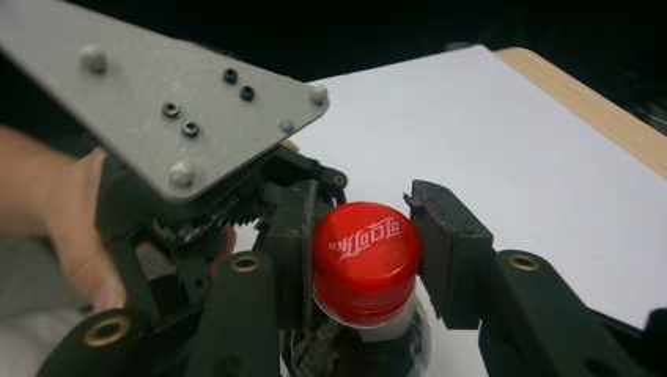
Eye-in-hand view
### Can you tell me whether point (505, 32) or point (167, 156) is closer to the camera? Answer in a sentence.
Depth-wise, of point (505, 32) and point (167, 156), the nearer is point (167, 156).

### Can you tell me whether point (167, 214) or point (430, 107) is closer to the camera? Answer in a sentence.
Depth-wise, of point (167, 214) and point (430, 107), the nearer is point (167, 214).

### Can you tell me whether point (348, 340) or point (501, 219) is closer to the camera? Answer in a sentence.
Depth-wise, of point (348, 340) and point (501, 219), the nearer is point (348, 340).

### From this vantage point, how far off is point (24, 201)? Answer in a sentence.
The range from the camera to point (24, 201) is 18.3 centimeters.

